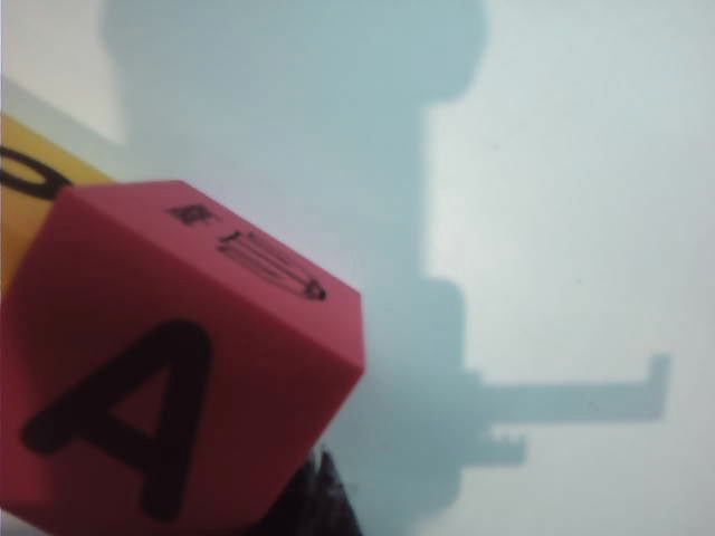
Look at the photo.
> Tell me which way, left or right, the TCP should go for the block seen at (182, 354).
Left
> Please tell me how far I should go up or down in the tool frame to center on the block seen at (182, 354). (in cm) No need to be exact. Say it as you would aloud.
Up by three centimetres
